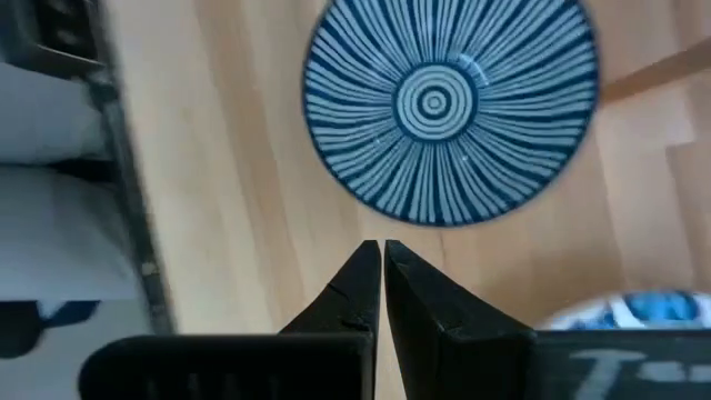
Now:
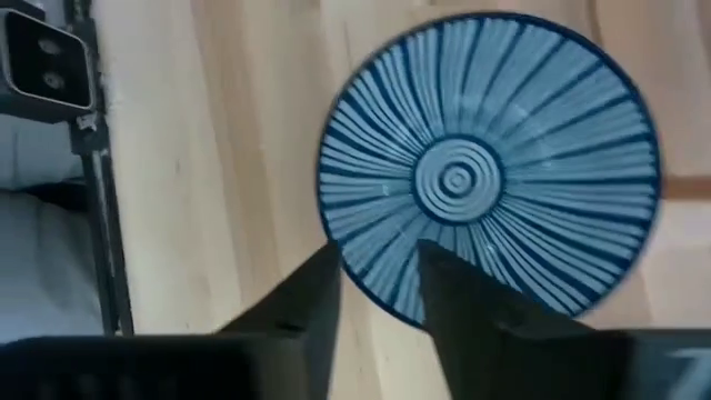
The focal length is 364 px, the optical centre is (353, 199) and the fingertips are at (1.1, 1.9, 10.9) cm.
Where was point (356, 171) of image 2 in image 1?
[340, 99]
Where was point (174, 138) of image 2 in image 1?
[179, 86]
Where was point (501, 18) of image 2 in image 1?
out of view
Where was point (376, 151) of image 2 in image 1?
[357, 80]
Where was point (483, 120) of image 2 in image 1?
[454, 45]
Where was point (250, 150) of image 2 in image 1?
[247, 90]
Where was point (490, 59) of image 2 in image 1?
out of view
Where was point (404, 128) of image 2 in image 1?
[383, 56]
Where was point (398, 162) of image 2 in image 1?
[378, 90]
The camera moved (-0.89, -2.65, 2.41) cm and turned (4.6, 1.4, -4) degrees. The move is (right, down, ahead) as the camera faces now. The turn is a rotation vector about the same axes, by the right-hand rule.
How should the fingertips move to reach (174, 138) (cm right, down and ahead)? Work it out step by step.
Same point in image 1: (179, 86)
Lens distortion: small
With the camera's turn undone = (179, 86) rotated by (-4.6, -1.4, 4) degrees = (179, 104)
Disparity in y = 104 - 138 = -34 px
Pixels from centre = 104 - 199 = -95 px
Depth = (focal length * move down - pixels from centre * move ahead) / disparity = (364 * (-2.65) - (-95) * 2.41) / (-34) = (-964.6 - (-228.95)) / (-34) = -735.65 / (-34) = 21.6 cm
Right of the camera = (x - centre x) * depth / focal length = (174 - 353) * 21.6 / 364 = -10.6 cm
Down from the camera = (y - centre y) * depth / focal length = (138 - 199) * 21.6 / 364 = -3.6 cm
Offset = (right, down, depth) - fingertips = (-10.6, -3.6, 21.6) - (1.1, 1.9, 10.9) = (-11.7, -5.5, 10.7) cm
Between the fingers? no
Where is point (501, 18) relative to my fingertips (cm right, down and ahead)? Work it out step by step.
Same point in image 1: out of view, so can't triangulate
Estimated depth: about 13.0 cm
Right of the camera: about 5.4 cm
Down from the camera: about -6.6 cm
Offset = (right, down, depth) - fingertips = (5.4, -6.6, 13.0) - (1.1, 1.9, 10.9) = (4.3, -8.5, 2.1) cm
Between the fingers? no
